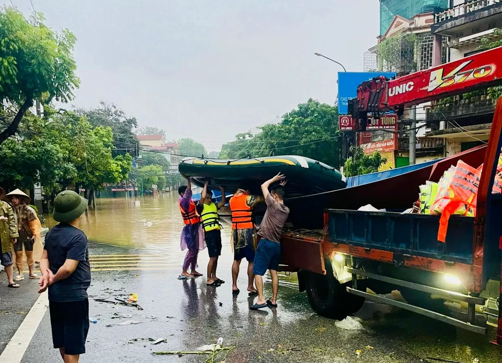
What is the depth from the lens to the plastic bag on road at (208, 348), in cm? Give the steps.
Opposite edges: (197, 348), (220, 347)
Real span across the view ≈ 23.6 cm
Span in pixels = √((220 - 197)² + (348 - 347)²) = 23 px
Focal length ≈ 440 px
Depth = focal length · real span / span in pixels = 440 · 23.6 / 23 = 451.5 cm
